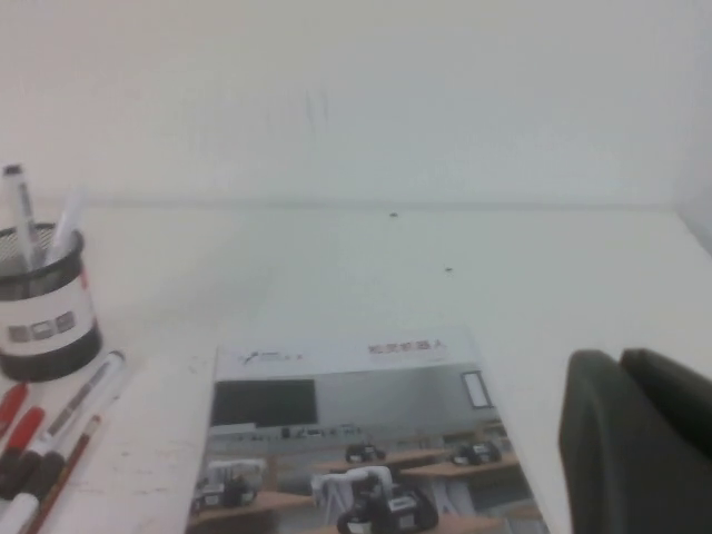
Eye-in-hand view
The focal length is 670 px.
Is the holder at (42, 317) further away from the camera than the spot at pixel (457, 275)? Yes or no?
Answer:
no
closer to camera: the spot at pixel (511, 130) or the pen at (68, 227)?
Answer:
the pen at (68, 227)
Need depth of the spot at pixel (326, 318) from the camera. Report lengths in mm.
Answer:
607 millimeters
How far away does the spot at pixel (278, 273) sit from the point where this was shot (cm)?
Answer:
67.9 centimeters
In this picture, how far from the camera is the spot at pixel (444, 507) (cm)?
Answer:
42.4 centimeters
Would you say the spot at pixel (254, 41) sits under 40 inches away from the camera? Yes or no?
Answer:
yes
